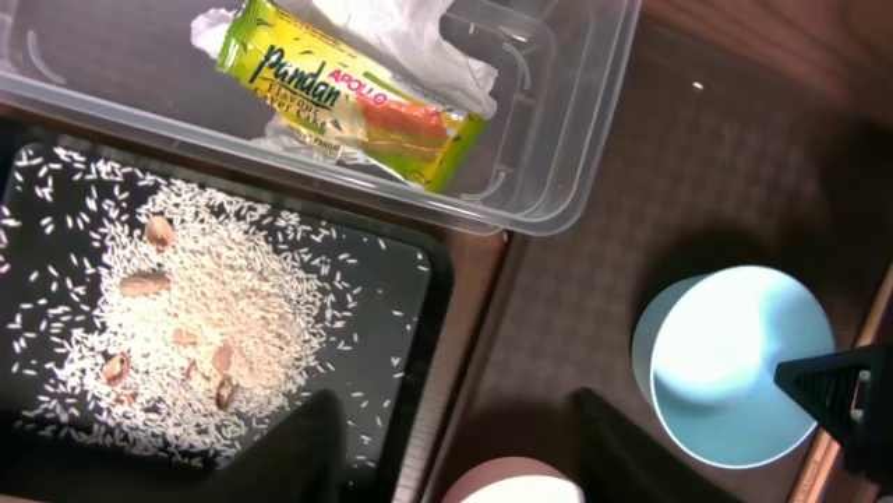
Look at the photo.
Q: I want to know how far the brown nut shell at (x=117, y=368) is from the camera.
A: 10.6 in.
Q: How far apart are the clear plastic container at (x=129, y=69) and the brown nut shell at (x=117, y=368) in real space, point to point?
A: 7.0 in.
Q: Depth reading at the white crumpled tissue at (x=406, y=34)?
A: 9.9 in.
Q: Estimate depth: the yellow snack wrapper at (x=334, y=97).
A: 9.6 in.
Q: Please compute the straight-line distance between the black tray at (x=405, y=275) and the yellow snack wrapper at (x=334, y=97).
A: 4.5 in.
